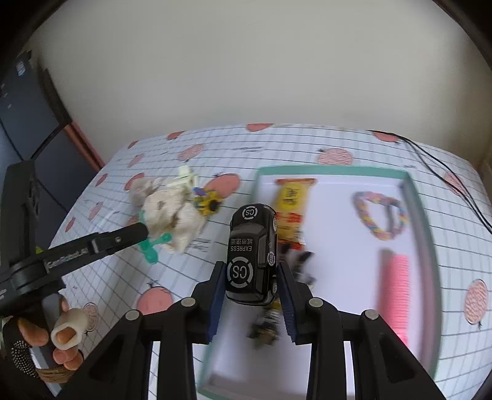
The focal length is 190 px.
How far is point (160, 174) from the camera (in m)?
0.40
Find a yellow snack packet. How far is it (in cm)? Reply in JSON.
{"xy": [291, 200], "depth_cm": 22.2}
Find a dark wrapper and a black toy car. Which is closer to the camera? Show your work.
Dark wrapper: at (267, 326), depth ≈ 16.3 cm
Black toy car: at (251, 246), depth ≈ 11.5 cm
Depths: 11.5 < 16.3
Answer: black toy car
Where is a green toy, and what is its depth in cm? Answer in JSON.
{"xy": [152, 252], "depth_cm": 17.7}
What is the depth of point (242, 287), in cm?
10.7
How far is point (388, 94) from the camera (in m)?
0.26
